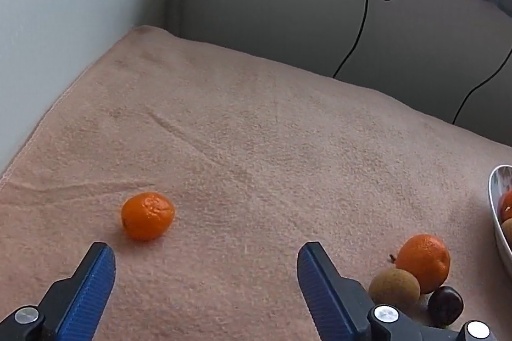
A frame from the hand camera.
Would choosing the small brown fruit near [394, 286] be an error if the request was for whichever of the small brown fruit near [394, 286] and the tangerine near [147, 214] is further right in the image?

No.

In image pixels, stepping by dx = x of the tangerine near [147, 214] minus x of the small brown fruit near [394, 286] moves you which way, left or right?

Left.

